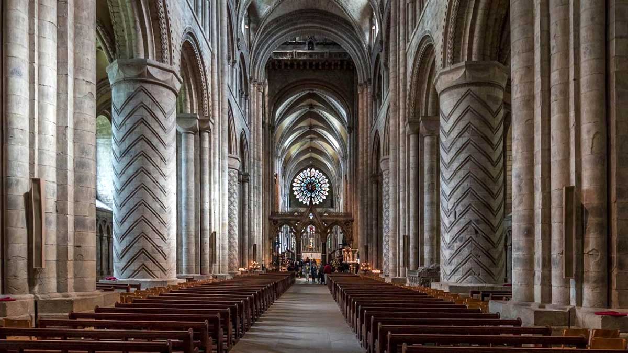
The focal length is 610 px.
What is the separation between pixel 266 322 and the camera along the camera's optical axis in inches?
564

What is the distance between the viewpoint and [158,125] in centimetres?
1570

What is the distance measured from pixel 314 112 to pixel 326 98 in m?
6.66

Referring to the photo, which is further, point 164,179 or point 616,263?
point 164,179

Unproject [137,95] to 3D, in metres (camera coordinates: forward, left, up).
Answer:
(15.48, 4.45, 2.05)

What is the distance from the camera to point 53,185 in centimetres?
944

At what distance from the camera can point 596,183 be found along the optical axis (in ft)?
27.9

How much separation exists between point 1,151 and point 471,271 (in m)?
10.8

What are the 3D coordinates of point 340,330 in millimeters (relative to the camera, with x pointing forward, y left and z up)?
(12938, -569, -3248)

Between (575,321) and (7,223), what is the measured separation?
8.16 metres

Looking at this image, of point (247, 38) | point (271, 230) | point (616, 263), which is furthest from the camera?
point (271, 230)

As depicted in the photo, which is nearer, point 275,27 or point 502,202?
point 502,202

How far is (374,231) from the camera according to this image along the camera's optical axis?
3741cm

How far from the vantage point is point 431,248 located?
19.4m

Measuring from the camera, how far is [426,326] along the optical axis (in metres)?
7.80

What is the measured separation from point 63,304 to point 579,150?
790 centimetres

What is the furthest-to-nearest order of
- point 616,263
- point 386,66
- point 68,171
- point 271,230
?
point 271,230
point 386,66
point 68,171
point 616,263

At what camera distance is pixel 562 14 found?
30.3 feet

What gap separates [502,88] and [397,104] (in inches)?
365

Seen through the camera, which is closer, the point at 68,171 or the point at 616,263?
the point at 616,263

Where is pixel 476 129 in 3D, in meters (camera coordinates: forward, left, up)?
(15.20, -4.03, 1.17)

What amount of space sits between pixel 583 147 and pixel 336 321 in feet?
26.2

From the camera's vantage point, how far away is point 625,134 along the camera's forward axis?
838 centimetres
